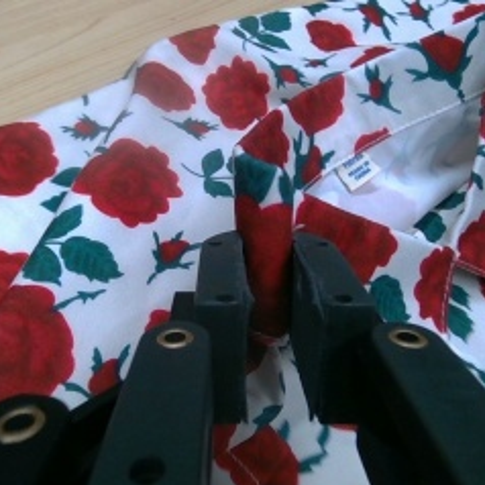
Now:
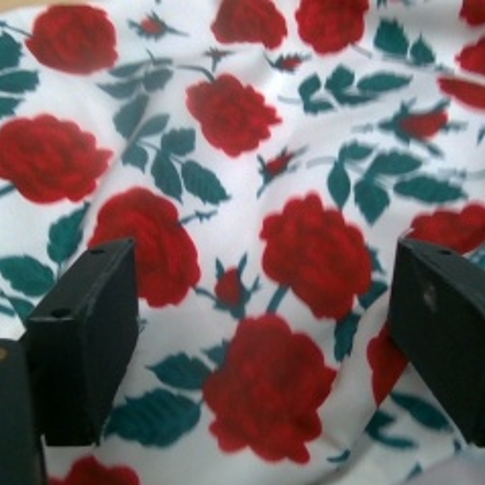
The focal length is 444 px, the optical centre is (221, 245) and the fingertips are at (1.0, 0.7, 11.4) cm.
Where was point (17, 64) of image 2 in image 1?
out of view
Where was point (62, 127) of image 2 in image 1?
[13, 259]
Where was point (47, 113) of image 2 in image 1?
out of view
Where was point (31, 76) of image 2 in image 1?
out of view
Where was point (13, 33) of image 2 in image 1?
out of view
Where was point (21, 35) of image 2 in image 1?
out of view
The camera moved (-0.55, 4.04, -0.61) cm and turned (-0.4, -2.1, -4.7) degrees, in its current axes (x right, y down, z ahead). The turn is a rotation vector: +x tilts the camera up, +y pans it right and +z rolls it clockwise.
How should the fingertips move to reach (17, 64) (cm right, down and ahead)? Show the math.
Match in image 1: out of view, so can't triangulate
Depth: about 15.7 cm
Right of the camera = (x - centre x) * depth / focal length = (17 - 221) * 15.7 / 444 = -7.2 cm
Down from the camera = (y - centre y) * depth / focal length = (64 - 245) * 15.7 / 444 = -6.4 cm
Offset = (right, down, depth) - fingertips = (-7.2, -6.4, 15.7) - (1.0, 0.7, 11.4) = (-8.2, -7.1, 4.3) cm
Between the fingers? no
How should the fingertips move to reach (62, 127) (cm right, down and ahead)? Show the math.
Match in image 1: (13, 259)
Lens distortion: small
Without the rotation = (13, 259) rotated by (0.4, 2.1, 4.7) degrees = (32, 240)
Parallax in y = 240 - 127 = 113 px
Pixels from centre = 240 - 245 = -5 px
Depth = (focal length * move down - pixels from centre * move ahead) / parallax = (444 * 4.04 - (-5) * (-0.61)) / 113 = (1793.76 - 3.05) / 113 = 1790.71 / 113 = 15.8 cm
Right of the camera = (x - centre x) * depth / focal length = (62 - 221) * 15.8 / 444 = -5.7 cm
Down from the camera = (y - centre y) * depth / focal length = (127 - 245) * 15.8 / 444 = -4.2 cm
Offset = (right, down, depth) - fingertips = (-5.7, -4.2, 15.8) - (1.0, 0.7, 11.4) = (-6.7, -4.9, 4.4) cm
Between the fingers? no
